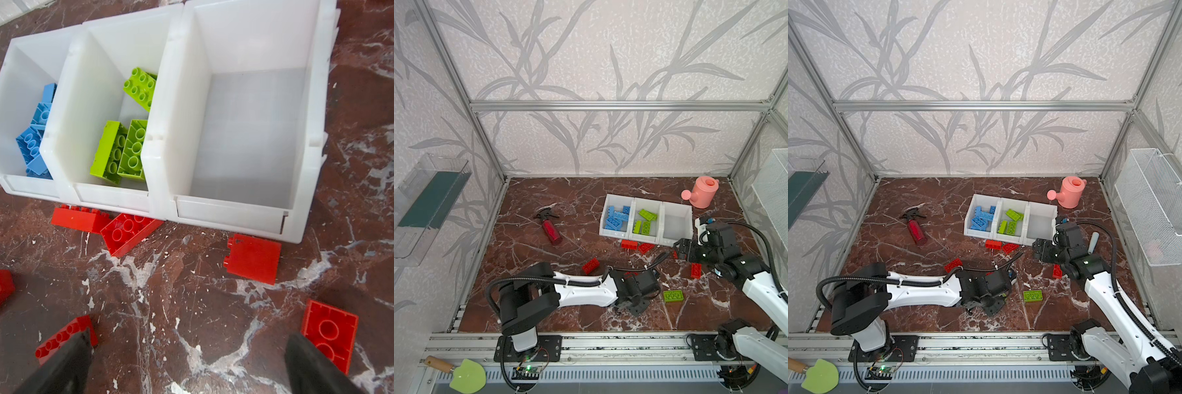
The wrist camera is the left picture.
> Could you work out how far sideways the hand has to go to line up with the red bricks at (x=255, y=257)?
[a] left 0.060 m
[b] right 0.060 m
[b]
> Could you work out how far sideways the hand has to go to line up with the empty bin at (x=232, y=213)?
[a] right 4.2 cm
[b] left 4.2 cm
[a]
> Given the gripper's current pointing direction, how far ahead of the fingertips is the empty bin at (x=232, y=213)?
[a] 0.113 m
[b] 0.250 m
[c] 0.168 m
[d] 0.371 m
[a]
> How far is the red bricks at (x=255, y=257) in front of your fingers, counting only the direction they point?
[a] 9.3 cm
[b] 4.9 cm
[a]
